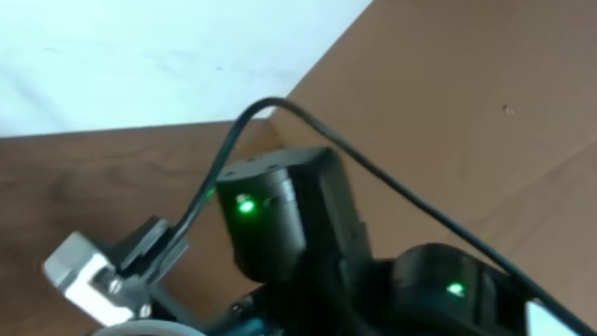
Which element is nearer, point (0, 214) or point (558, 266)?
point (0, 214)

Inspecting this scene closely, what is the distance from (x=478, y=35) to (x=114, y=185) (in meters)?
0.625

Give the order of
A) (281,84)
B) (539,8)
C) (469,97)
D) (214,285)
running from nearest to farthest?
1. (214,285)
2. (539,8)
3. (469,97)
4. (281,84)

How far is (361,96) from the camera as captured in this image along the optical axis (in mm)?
952

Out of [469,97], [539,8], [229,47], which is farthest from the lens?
[469,97]

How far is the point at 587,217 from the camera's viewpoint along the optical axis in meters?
0.792

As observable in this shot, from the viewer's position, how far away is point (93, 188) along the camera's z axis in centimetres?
60.6

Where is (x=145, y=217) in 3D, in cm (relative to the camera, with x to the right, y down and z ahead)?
(-20.9, 6.7, 64.0)

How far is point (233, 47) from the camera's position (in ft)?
2.419

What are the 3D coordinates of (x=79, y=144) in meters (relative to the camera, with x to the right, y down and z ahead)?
(-0.301, -0.034, 0.639)

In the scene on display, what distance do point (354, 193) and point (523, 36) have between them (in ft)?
1.277

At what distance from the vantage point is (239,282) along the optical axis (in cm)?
68.7

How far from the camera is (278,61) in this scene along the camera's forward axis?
0.879 metres

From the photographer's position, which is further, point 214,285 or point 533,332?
point 214,285

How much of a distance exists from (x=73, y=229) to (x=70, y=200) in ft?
0.136

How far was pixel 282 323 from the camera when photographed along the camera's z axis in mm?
251

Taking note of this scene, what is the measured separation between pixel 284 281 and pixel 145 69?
0.481 metres

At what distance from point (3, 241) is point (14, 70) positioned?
18.2cm

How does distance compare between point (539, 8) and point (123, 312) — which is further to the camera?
point (539, 8)

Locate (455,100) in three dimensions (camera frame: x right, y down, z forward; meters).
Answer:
(0.264, -0.113, 0.869)

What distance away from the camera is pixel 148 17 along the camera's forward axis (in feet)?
1.834

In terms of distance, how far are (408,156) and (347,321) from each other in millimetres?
714

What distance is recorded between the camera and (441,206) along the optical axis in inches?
35.46
